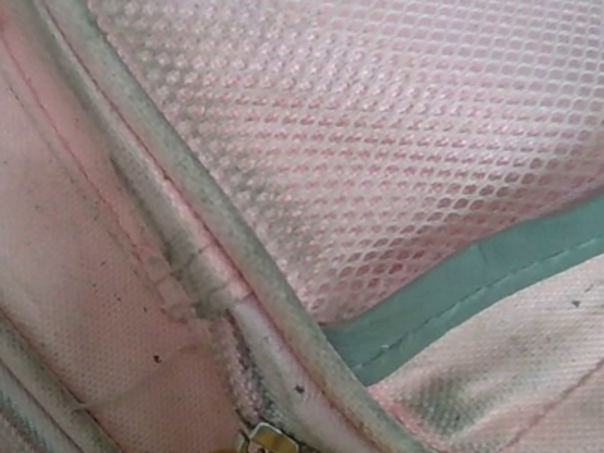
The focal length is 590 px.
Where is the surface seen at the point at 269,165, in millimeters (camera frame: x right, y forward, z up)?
(-5, 84, 9)

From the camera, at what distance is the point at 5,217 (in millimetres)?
89

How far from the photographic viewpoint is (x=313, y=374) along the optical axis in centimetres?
7.9

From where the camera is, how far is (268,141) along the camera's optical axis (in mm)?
84

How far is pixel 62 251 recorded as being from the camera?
3.56 inches

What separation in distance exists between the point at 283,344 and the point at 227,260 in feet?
0.04

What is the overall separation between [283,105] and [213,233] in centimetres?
2.1

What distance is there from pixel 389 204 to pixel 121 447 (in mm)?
59

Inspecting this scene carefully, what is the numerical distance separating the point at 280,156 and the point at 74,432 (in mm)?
56

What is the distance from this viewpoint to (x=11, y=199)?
8.9cm

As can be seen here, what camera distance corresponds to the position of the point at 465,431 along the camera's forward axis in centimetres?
8.7

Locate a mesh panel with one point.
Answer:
[401, 102]

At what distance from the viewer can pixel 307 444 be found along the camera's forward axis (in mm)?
81

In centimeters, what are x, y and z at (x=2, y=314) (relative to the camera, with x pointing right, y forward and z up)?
(-4.8, 8.9, -1.4)

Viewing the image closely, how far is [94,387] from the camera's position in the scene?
9.2cm
